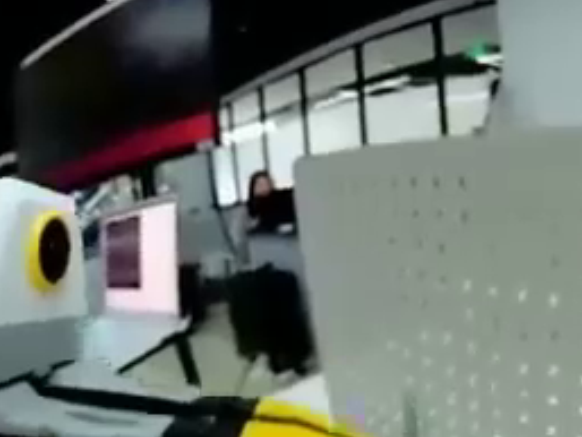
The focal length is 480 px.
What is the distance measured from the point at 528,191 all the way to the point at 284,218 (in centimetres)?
296.6

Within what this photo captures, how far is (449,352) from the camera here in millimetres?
371

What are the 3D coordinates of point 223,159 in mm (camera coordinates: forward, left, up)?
(6082, 883, 762)

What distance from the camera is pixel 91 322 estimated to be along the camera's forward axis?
107.2cm

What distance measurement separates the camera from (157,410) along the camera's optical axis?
0.15 m

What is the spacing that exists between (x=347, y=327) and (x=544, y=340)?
0.24 meters

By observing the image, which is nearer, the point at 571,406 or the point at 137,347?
the point at 571,406

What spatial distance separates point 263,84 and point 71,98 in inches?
205.75

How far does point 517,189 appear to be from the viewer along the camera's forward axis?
291 millimetres

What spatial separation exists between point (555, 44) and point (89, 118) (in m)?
2.50

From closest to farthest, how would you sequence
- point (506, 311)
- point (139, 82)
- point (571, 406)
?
1. point (571, 406)
2. point (506, 311)
3. point (139, 82)

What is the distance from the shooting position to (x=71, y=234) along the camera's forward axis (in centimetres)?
16.5

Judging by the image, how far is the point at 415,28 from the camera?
410.9 centimetres

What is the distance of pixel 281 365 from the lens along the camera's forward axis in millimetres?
2901

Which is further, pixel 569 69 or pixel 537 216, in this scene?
pixel 569 69

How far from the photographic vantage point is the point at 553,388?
0.923ft

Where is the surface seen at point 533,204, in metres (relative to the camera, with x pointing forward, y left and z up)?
(0.282, -0.153, 0.014)

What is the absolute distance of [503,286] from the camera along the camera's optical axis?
31.2 centimetres

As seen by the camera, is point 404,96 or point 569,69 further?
point 404,96

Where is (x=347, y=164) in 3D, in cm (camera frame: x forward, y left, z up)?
(45.4, -5.1, 5.2)

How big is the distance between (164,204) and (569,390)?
818mm

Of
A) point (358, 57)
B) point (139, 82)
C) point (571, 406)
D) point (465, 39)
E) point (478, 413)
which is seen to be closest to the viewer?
point (571, 406)

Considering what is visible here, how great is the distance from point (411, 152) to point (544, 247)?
0.455 ft
